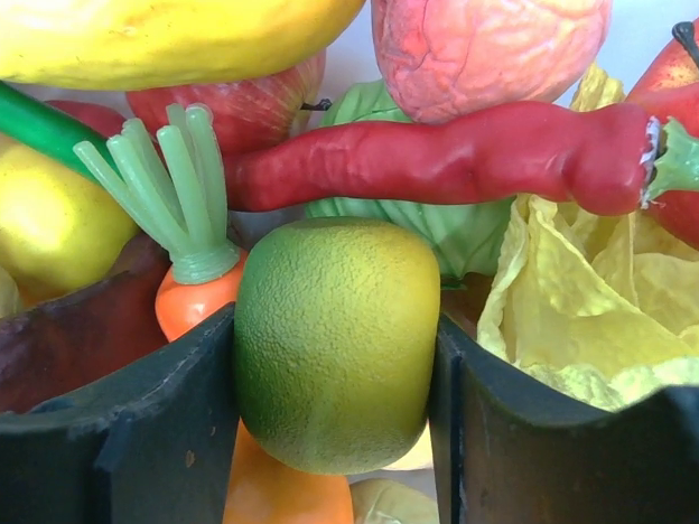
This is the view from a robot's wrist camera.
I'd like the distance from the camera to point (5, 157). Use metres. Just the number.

0.16

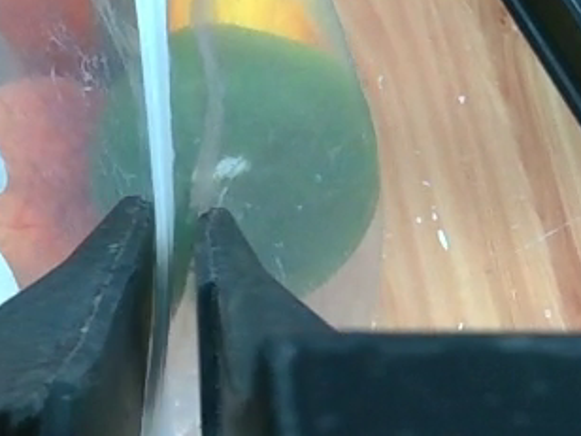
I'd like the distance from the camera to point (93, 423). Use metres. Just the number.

0.08

